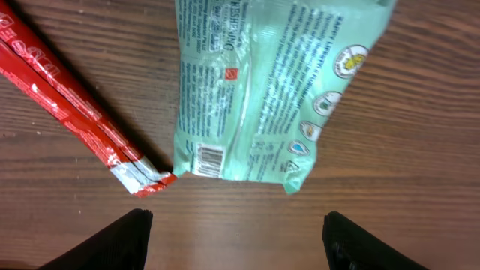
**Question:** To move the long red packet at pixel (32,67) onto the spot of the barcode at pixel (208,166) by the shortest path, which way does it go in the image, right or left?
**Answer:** right

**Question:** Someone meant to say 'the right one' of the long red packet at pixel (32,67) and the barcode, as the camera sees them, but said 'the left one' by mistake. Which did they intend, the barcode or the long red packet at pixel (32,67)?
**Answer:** the barcode

